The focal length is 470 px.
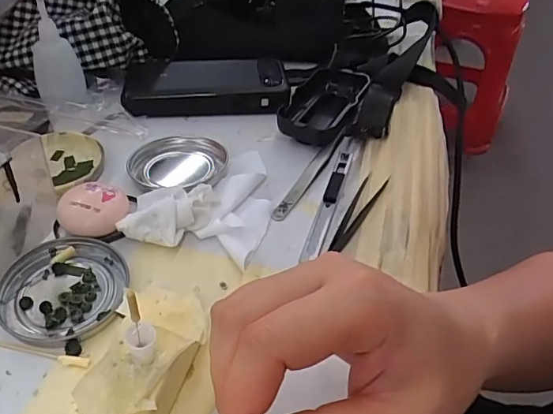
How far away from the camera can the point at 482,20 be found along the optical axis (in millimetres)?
1568

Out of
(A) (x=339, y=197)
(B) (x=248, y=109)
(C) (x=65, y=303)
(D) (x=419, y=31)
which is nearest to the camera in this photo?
(C) (x=65, y=303)

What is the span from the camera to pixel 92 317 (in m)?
0.263

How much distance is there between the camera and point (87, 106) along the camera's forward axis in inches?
16.99

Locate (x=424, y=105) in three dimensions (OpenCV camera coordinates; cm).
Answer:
(13.6, -9.5, 47.1)

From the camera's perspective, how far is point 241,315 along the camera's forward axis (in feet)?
0.548

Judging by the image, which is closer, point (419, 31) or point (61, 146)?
point (61, 146)

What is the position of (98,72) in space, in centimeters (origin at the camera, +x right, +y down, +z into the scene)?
(-18.0, -13.6, 45.8)

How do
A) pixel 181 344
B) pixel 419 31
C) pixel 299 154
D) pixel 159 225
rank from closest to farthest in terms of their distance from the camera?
pixel 181 344 < pixel 159 225 < pixel 299 154 < pixel 419 31

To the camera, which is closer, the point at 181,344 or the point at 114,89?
the point at 181,344

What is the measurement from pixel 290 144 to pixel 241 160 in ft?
0.157

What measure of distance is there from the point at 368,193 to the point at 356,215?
1.12 inches

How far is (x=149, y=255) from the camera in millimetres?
307

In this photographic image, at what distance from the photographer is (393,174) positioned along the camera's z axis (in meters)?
0.378

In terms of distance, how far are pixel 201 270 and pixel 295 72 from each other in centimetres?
29.4

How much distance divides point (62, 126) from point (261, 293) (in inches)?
12.68

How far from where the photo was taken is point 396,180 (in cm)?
37.4

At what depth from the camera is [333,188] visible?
0.364 m

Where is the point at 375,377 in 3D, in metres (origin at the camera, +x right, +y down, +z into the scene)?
(0.035, 0.062, 0.176)

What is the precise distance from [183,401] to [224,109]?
28.5 cm

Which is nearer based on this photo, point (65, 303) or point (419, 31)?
point (65, 303)

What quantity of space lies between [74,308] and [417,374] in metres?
0.193

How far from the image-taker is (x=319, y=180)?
0.377m
